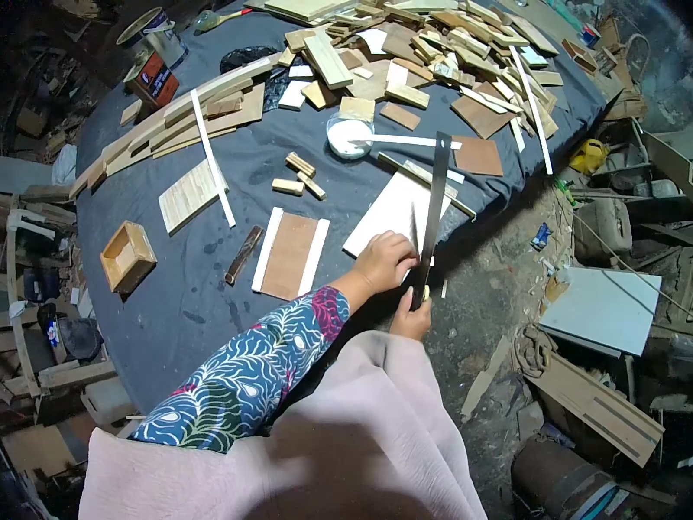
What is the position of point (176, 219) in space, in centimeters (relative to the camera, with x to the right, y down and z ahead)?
(-36.1, -8.7, 47.8)

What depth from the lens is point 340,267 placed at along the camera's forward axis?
18.42 inches

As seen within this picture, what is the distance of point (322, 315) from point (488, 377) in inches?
48.34

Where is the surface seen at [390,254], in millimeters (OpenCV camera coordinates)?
(67, -8, 405)

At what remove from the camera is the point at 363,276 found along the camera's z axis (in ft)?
1.310

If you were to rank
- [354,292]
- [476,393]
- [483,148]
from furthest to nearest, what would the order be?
[476,393] → [483,148] → [354,292]

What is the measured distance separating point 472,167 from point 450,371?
3.405 feet

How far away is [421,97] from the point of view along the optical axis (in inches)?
19.31

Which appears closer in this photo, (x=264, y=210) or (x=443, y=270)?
(x=264, y=210)

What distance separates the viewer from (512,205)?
3.945 ft

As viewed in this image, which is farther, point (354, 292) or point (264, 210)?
point (264, 210)

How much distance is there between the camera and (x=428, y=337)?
46.40 inches

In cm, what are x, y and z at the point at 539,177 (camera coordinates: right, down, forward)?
(113.6, -49.2, 121.0)

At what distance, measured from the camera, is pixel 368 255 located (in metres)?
0.411

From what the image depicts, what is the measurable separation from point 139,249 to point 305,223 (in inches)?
14.42

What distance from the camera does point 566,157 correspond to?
3.940ft

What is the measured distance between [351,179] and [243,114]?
30.3cm

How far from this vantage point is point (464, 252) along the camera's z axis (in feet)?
3.985

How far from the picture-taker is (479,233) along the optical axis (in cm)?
121.0

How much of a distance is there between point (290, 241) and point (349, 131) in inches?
9.41

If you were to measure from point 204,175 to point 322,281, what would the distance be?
0.339 meters

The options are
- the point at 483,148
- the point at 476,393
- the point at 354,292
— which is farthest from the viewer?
the point at 476,393
